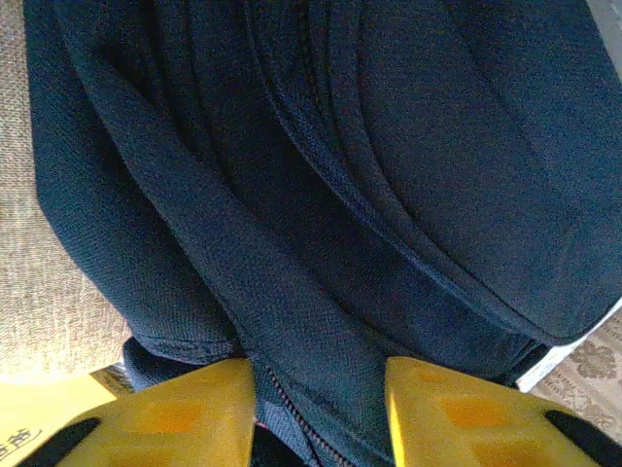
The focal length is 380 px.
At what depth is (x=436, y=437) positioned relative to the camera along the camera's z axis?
0.060m

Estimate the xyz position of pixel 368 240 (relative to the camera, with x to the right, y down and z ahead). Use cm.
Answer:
(1.9, 0.2, 12.9)

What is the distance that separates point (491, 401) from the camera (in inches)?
2.76

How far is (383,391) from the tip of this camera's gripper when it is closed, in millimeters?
17

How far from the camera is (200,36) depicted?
0.092m

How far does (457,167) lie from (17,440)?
225mm

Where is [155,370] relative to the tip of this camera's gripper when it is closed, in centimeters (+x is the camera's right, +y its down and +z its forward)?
(-4.4, 0.2, 0.6)

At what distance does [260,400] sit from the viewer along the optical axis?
0.096 metres

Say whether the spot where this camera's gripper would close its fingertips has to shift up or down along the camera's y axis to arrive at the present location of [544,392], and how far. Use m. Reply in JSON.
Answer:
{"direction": "down", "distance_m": 0.254}

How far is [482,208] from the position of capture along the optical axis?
6.00 inches

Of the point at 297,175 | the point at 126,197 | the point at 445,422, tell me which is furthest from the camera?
the point at 297,175

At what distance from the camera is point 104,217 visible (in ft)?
0.272

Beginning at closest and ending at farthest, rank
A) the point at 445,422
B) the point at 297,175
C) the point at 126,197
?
the point at 445,422 < the point at 126,197 < the point at 297,175

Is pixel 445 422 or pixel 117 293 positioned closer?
pixel 445 422

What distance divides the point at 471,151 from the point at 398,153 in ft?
0.113

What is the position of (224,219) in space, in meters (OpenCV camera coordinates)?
(-0.021, -0.003, 0.086)

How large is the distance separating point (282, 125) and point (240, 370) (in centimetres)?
6.8

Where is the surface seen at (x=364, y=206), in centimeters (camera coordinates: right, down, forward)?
(1.6, -0.9, 12.2)

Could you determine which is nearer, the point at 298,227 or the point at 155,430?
the point at 155,430

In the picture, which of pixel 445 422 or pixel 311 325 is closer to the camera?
pixel 445 422

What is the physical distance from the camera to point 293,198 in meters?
0.115

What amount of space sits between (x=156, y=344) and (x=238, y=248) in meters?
0.031

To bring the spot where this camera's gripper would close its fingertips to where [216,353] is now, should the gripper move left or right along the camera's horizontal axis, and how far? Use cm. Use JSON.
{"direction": "left", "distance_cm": 2.5}

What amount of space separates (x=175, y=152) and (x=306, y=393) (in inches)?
2.46

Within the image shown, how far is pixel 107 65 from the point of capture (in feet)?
0.270

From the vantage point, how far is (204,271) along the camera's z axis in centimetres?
8.5

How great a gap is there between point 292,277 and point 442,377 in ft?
0.128
